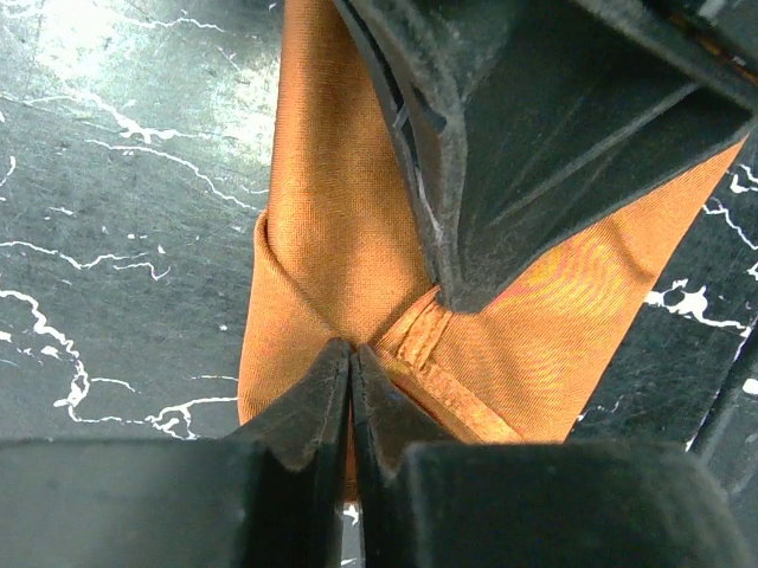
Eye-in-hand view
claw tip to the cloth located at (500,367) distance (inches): 1.8
